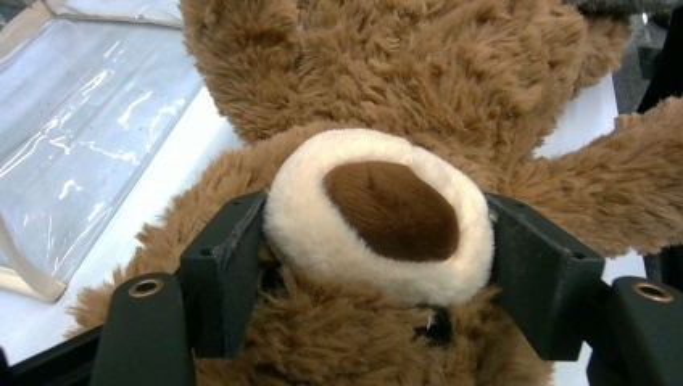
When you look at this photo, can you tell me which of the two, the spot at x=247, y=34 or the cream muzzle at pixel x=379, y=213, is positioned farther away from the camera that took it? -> spot at x=247, y=34
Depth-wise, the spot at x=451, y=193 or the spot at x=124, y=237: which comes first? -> spot at x=451, y=193
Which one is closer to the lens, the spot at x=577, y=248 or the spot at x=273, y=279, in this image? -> spot at x=577, y=248
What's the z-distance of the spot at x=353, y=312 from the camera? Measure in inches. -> 3.4
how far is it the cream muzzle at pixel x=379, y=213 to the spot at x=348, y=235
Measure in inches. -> 0.4
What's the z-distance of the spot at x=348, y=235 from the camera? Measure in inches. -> 3.6
